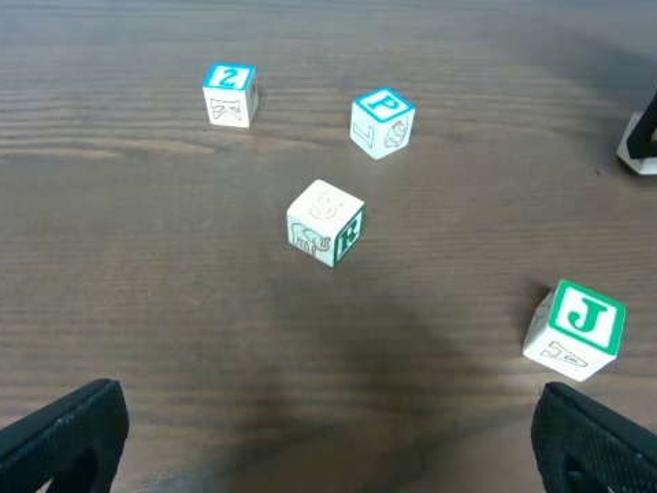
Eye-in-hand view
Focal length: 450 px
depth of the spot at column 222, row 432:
7.6 inches
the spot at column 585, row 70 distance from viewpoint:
14.6 inches
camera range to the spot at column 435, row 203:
10.8 inches
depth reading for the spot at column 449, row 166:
11.6 inches
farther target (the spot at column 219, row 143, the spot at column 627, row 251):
the spot at column 219, row 143
